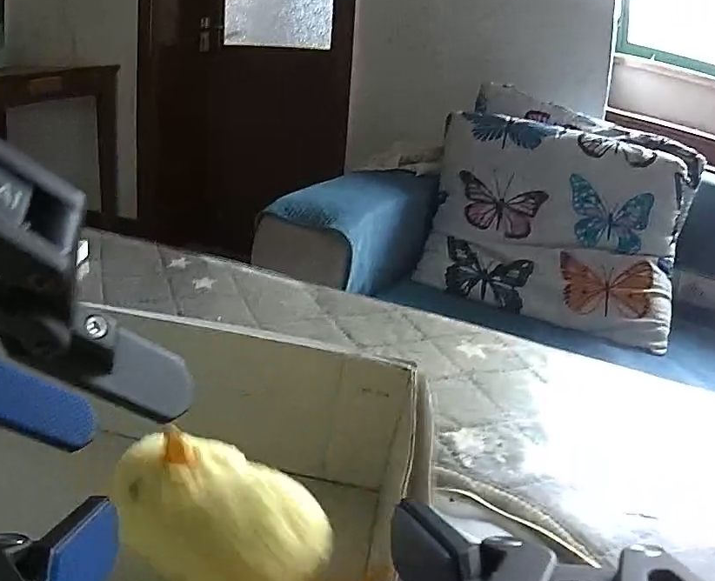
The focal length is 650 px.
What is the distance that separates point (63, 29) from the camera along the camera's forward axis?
229.3cm

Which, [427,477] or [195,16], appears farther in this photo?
[195,16]

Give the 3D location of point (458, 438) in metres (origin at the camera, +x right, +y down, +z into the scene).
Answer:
(0.057, 0.080, 0.349)

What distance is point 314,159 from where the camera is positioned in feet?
7.42

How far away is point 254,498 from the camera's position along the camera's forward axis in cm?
18.3

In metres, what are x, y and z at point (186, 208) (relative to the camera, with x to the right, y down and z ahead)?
(-0.679, -0.338, 2.531)

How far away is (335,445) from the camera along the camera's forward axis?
0.940ft

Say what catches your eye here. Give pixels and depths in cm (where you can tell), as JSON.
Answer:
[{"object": "yellow plush chick", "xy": [229, 534], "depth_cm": 17.5}, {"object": "white cardboard box", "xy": [394, 438]}]

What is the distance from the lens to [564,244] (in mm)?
1431

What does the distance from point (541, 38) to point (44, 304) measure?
5.999 ft

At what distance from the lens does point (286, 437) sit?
28.9 centimetres

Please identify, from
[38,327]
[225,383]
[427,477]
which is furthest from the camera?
[225,383]

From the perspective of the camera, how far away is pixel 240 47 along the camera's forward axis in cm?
227.3

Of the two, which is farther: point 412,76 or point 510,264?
point 412,76

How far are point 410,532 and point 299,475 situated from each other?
190 millimetres

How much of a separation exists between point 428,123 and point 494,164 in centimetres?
44.3

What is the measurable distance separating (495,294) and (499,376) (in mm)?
1030

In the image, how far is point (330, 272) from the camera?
1.23 meters
